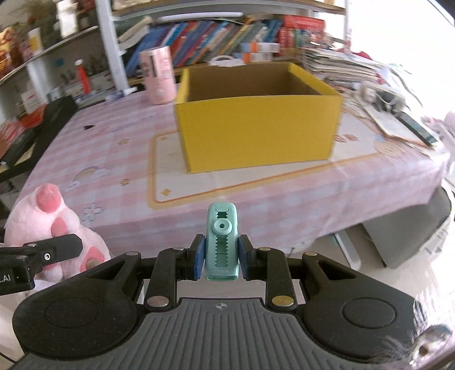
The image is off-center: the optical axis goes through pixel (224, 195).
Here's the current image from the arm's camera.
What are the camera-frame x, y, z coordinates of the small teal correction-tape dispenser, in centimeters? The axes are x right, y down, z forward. (0.2, 3.2, 12.7)
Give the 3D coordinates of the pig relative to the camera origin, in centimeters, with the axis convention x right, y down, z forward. (-12.3, 2.7, 12.2)
